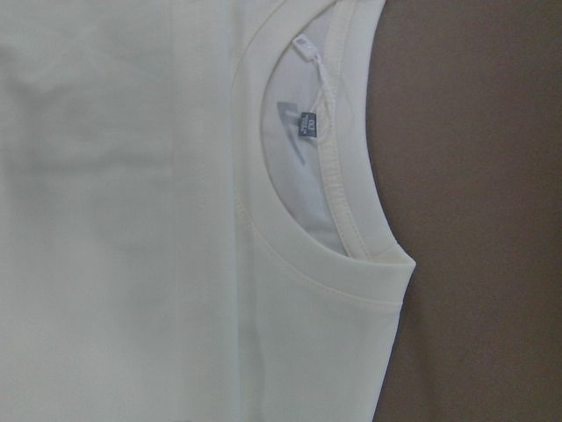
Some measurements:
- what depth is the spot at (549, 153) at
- approx. 0.223 metres
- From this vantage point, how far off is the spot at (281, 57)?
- approx. 0.237 metres
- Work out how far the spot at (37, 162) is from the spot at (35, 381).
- approx. 0.129 metres
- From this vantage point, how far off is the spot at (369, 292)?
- approx. 0.222 metres
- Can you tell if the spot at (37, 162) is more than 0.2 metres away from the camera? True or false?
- true
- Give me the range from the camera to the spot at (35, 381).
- approx. 0.233 metres
